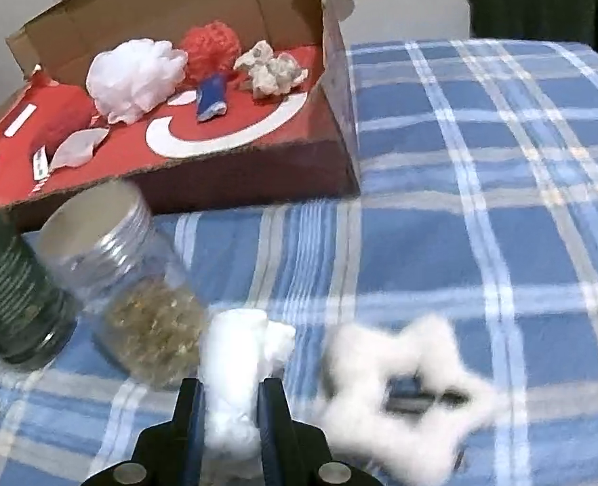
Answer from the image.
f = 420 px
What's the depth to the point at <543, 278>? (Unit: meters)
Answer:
The depth is 0.157 meters.
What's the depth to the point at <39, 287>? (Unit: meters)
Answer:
The depth is 0.173 meters.
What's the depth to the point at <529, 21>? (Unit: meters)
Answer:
The depth is 0.712 meters.
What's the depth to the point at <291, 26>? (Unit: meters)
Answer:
The depth is 0.386 meters.
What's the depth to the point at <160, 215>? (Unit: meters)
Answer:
The depth is 0.233 meters.
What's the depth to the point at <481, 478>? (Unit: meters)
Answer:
The depth is 0.109 meters.
